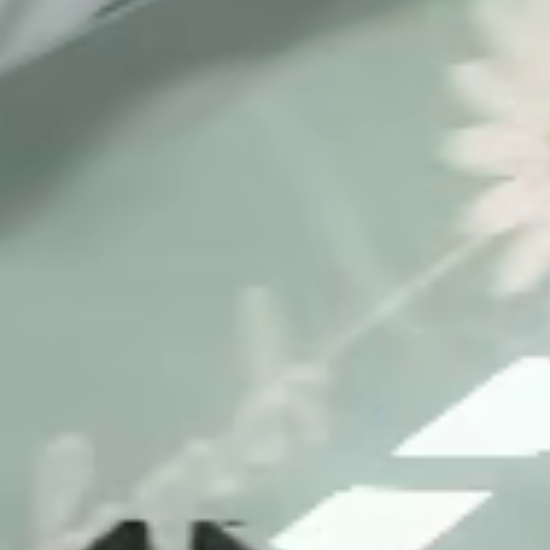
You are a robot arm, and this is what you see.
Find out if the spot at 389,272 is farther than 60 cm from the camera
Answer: no
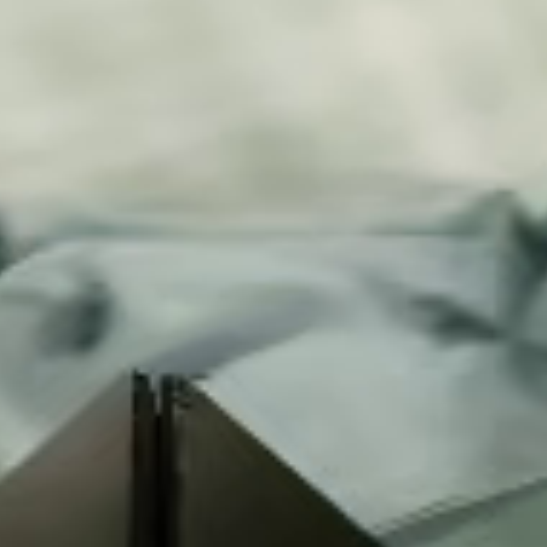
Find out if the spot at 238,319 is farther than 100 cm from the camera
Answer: no
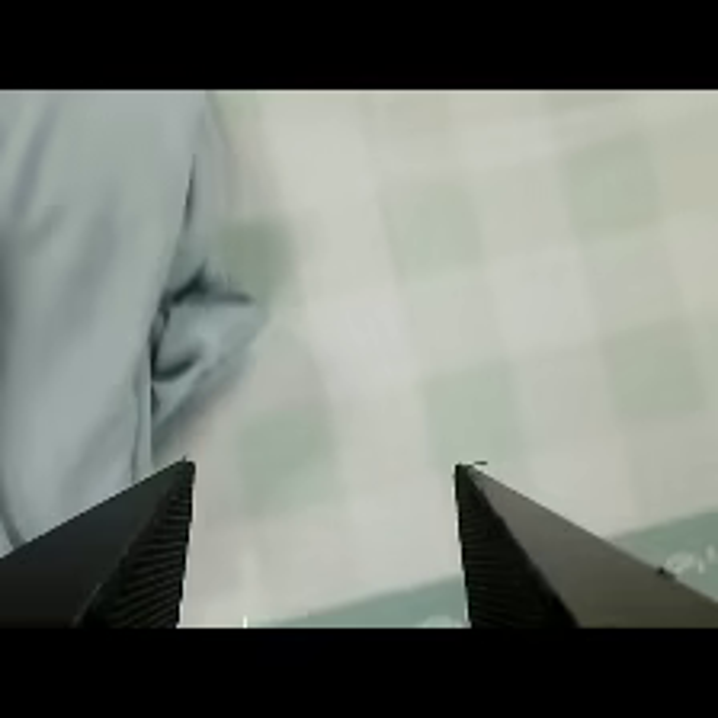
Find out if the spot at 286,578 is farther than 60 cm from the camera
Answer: no
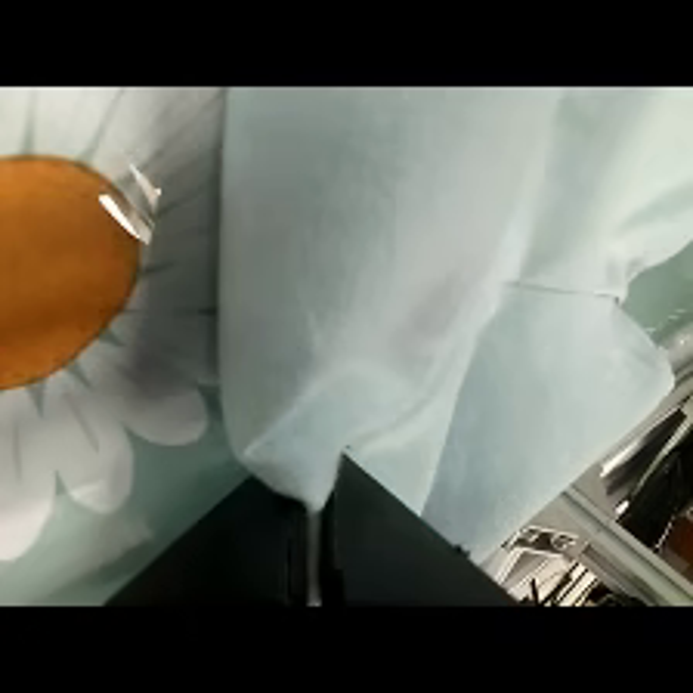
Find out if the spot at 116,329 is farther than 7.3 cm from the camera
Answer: yes
